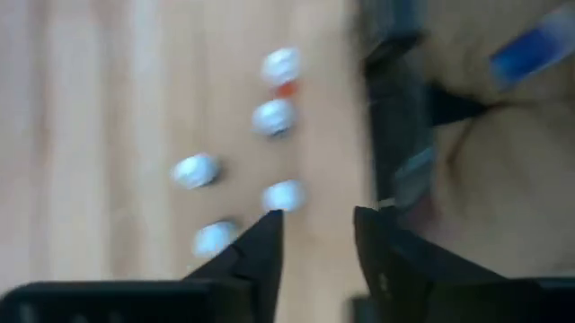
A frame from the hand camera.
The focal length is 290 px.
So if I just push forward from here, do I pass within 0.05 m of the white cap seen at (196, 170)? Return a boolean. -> False
